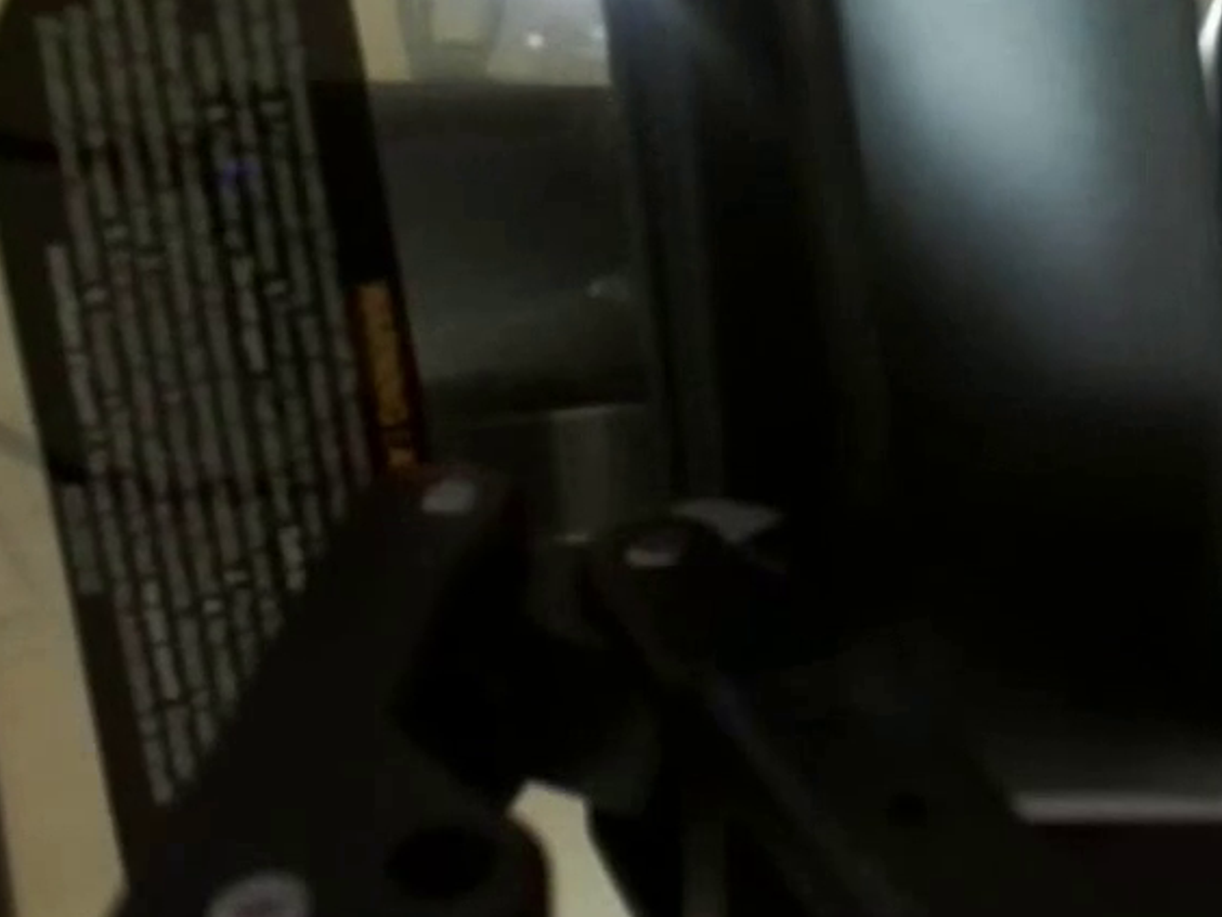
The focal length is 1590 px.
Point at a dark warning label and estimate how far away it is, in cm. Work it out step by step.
Location: (167, 96)
Edge pixels: (21, 341), (397, 270)
Size in pixels = √((397 - 21)² + (341 - 270)²) = 383 px
Real size ≈ 3.5 cm
Distance from the camera = focal length · real size / size in pixels = 1590 · 3.5 / 383 = 14.5 cm
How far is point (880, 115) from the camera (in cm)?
11.6
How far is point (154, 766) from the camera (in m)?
0.151
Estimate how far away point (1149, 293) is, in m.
0.122
